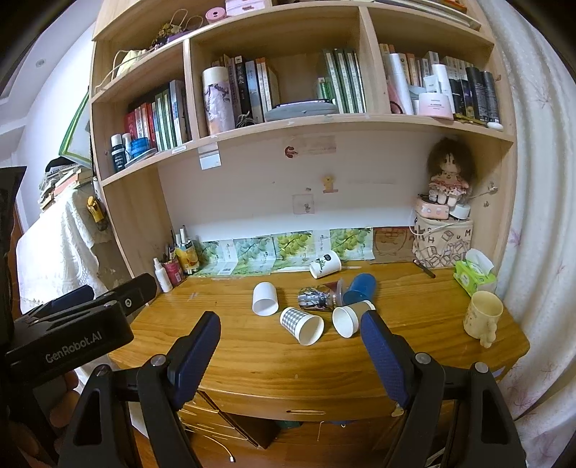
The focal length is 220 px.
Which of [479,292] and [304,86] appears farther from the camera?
[304,86]

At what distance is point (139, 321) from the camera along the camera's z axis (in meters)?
0.585

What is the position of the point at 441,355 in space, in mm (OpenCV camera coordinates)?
(319, 215, 358)

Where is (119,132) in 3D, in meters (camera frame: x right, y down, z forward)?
(-0.579, -0.410, 0.488)

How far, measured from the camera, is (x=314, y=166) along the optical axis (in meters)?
0.680

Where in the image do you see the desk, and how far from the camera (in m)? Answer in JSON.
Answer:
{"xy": [252, 364], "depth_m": 0.433}

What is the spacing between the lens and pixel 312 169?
685 millimetres

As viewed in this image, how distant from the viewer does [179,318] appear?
59.4cm

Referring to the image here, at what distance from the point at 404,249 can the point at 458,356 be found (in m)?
0.499

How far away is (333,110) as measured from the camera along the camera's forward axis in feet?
1.282

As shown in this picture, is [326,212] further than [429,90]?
Yes

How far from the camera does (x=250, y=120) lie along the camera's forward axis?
1.413ft

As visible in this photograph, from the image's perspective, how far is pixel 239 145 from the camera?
26.36 inches

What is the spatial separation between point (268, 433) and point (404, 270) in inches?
35.97

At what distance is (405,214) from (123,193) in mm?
976

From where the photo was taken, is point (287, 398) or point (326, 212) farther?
point (326, 212)

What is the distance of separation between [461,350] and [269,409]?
450mm

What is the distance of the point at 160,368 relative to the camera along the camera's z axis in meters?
0.066

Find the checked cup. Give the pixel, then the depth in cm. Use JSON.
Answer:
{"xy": [301, 325], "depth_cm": 43.8}
